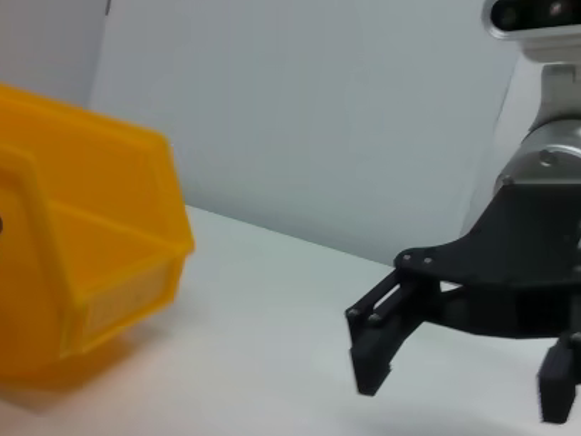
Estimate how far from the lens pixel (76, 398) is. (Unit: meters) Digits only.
0.436
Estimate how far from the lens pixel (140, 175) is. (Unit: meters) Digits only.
0.516
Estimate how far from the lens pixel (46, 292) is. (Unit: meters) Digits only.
0.401
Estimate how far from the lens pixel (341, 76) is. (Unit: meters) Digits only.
0.841
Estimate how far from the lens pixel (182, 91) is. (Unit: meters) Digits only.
0.878
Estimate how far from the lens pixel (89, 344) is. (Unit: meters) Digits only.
0.425
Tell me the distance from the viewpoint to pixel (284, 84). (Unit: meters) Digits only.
0.854
